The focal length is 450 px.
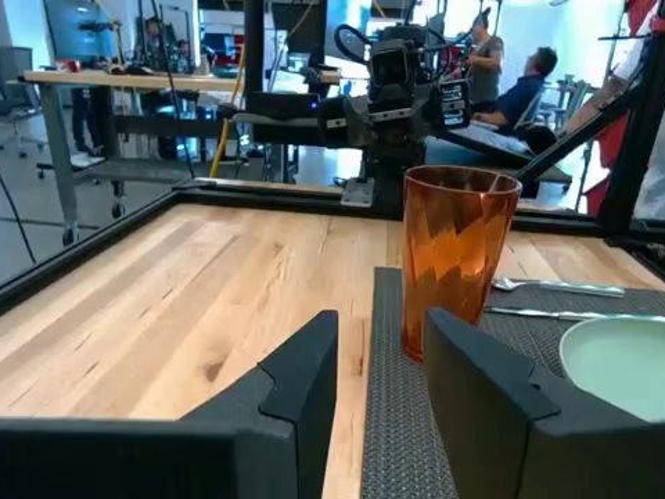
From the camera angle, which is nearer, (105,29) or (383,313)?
(383,313)

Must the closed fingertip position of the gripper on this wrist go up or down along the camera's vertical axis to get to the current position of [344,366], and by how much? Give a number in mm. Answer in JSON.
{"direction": "down", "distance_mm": 78}

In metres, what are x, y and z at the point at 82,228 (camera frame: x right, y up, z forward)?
(-1.699, 0.145, 3.077)

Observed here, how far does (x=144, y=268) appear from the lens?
541 millimetres

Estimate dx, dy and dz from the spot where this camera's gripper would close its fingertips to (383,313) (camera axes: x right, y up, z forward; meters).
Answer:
(0.039, -0.045, 0.346)

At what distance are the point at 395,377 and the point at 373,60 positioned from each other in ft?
1.26

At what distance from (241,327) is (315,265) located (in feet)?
0.53

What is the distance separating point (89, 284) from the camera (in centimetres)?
49.4

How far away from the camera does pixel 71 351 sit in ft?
1.25

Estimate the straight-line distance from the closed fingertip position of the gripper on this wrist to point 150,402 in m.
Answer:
0.28

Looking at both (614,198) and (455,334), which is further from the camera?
(614,198)

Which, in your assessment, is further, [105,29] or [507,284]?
[105,29]

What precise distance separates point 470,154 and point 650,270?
0.51 metres

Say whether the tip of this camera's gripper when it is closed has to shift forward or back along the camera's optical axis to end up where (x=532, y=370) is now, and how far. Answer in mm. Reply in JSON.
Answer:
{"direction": "back", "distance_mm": 37}

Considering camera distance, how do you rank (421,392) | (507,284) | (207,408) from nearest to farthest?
1. (207,408)
2. (421,392)
3. (507,284)

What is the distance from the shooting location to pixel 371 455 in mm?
287

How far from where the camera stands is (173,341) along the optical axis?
1.310 ft

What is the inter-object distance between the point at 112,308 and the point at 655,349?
1.677ft

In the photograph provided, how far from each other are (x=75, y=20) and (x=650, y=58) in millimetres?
4209

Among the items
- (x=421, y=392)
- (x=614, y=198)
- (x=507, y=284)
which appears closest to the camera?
(x=421, y=392)

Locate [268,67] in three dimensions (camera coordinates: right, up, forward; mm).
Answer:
(-164, 467, 1156)

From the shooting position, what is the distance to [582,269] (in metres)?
0.59

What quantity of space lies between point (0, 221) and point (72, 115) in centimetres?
88.1

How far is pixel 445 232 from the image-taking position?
0.34 meters

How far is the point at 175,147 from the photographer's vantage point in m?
3.98

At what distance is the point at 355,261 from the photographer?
58.0cm

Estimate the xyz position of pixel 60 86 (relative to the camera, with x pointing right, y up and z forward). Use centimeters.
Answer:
(-164.0, 98.1, 272.9)
